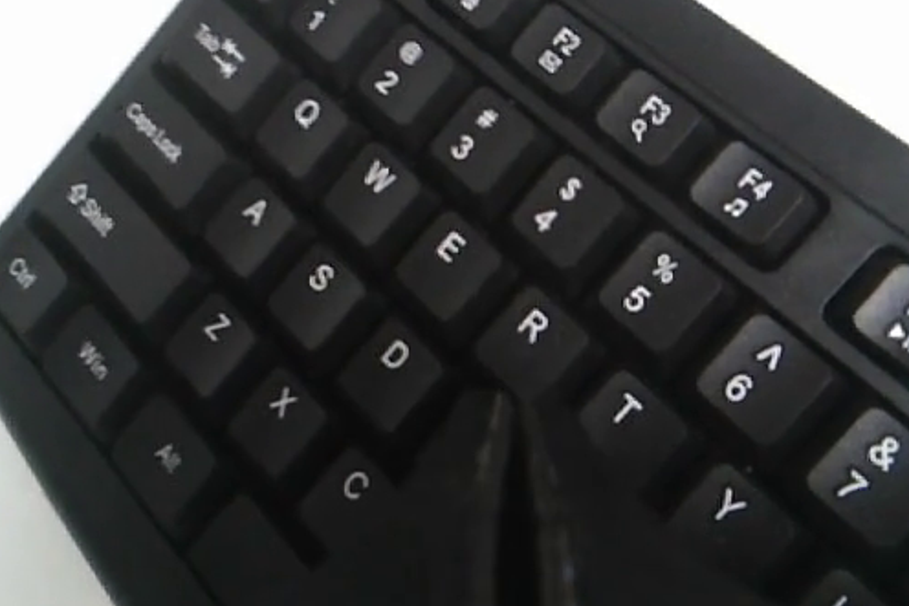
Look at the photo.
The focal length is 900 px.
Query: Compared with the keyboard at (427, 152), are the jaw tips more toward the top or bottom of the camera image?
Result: bottom
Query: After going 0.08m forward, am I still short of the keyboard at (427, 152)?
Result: no
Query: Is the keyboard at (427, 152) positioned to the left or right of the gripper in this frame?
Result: left
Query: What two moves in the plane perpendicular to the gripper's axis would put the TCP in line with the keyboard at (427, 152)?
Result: left by 0.014m / up by 0.036m
